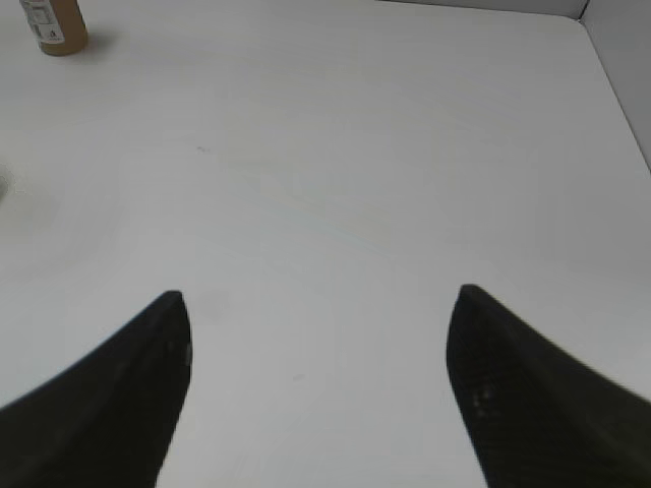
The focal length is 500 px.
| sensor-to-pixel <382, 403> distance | 31.6 centimeters |
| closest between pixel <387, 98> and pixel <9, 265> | Pixel <9, 265> |
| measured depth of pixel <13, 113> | 46.6 centimeters |
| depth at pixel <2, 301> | 34.8 centimeters |
